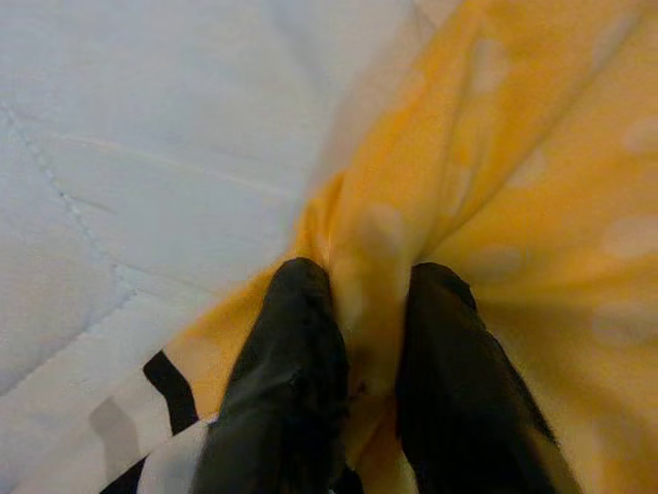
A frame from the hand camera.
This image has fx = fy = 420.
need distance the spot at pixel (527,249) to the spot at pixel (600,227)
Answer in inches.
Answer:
Roughly 0.6 inches.
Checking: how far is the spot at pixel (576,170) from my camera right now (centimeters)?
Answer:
Roughly 8.5 centimeters.
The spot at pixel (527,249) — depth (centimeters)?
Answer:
Roughly 8.7 centimeters.
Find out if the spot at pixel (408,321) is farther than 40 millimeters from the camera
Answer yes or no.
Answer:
Yes.
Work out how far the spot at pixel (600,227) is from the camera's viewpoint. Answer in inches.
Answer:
Roughly 3.3 inches.
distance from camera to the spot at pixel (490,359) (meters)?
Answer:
Roughly 0.062 meters.
